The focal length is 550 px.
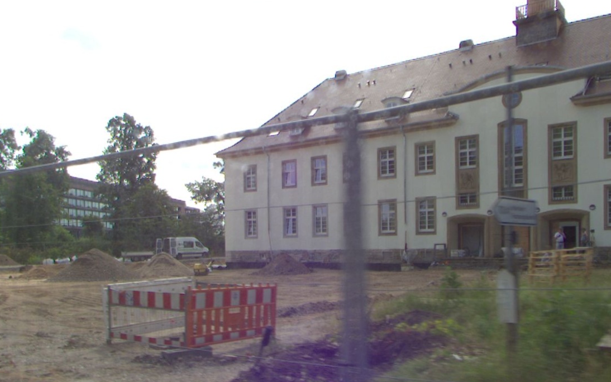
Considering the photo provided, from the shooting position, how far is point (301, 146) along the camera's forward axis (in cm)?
4507

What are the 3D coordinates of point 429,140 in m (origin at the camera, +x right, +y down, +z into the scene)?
(8.55, -3.30, 39.04)

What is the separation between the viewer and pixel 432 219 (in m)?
38.5

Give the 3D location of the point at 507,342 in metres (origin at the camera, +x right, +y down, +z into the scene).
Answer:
(2.25, 1.62, 6.04)

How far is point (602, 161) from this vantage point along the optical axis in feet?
107

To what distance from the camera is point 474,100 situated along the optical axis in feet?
5.91

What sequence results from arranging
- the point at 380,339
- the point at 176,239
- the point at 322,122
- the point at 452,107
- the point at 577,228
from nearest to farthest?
the point at 452,107 → the point at 322,122 → the point at 380,339 → the point at 577,228 → the point at 176,239

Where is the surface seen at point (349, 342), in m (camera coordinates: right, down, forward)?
(0.59, 1.93, 7.14)

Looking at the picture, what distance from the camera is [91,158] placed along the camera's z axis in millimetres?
2822

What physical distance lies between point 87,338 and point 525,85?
32.9 ft

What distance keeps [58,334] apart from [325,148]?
33522mm

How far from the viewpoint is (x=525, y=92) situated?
171 cm

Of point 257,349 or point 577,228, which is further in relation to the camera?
point 577,228

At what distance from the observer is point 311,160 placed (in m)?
44.5

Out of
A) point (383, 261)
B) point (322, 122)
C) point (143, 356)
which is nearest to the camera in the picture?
point (322, 122)

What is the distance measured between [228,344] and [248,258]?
38.3 metres

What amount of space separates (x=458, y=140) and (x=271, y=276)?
15533 millimetres

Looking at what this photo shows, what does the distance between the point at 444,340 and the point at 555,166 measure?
30730mm

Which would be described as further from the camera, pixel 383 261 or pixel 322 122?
pixel 383 261

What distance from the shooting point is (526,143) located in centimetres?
3521

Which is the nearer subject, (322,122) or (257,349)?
(322,122)

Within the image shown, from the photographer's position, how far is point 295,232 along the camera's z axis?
4494 centimetres

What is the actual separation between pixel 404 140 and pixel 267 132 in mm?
38721
